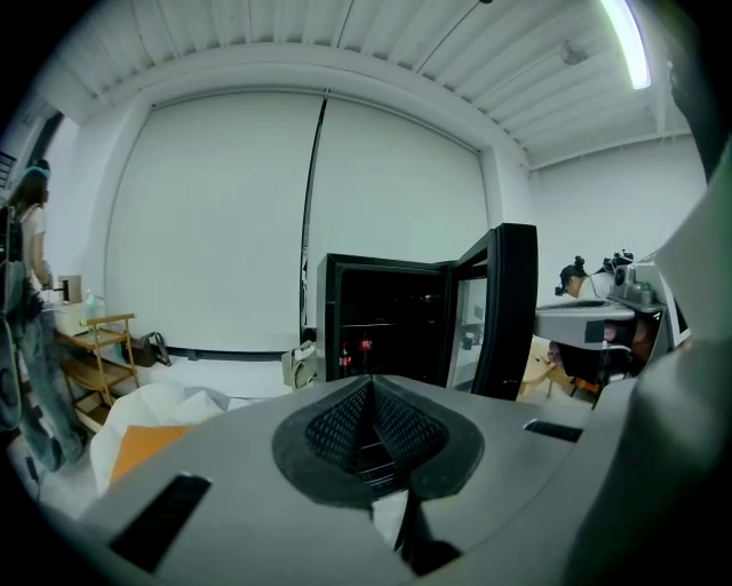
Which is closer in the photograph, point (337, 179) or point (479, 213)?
point (337, 179)

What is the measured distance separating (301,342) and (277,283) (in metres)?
0.425

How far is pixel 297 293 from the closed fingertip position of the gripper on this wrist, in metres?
1.050

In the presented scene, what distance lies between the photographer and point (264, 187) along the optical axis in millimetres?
901

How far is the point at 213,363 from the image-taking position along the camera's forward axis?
91.0 centimetres

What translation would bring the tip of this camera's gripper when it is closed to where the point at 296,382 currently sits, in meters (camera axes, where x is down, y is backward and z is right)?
(0.446, -0.735, -0.393)

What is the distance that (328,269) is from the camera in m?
0.363

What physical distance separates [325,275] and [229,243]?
94.4 centimetres

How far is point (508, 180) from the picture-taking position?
1385 mm

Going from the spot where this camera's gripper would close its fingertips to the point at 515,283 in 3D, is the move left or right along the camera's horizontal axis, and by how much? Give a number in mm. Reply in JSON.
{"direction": "right", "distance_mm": 124}

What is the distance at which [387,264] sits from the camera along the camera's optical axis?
396 millimetres

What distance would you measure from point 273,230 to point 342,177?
1.945ft

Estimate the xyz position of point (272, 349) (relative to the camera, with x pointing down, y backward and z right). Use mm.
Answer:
(386, -1037, -628)

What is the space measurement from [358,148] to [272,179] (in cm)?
67.0

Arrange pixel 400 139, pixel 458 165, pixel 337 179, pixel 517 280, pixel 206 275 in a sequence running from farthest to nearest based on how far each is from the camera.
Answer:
pixel 458 165, pixel 400 139, pixel 337 179, pixel 206 275, pixel 517 280

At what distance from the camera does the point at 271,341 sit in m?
1.029

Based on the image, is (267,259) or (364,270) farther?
(267,259)

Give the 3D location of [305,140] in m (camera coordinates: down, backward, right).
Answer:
(-1.057, -0.936, -0.426)

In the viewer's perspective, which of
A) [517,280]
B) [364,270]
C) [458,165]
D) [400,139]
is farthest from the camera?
[458,165]

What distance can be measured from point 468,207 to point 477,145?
83.6 cm

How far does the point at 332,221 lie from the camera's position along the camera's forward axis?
109.1 centimetres

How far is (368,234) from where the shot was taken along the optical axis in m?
1.170

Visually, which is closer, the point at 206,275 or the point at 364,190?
the point at 206,275

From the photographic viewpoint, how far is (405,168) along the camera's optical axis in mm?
1208

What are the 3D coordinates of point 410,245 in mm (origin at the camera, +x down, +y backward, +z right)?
(-353, -1270, 326)

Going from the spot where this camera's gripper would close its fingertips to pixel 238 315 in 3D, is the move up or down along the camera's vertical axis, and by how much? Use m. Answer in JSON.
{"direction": "down", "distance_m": 0.095}

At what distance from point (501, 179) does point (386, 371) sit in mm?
2112
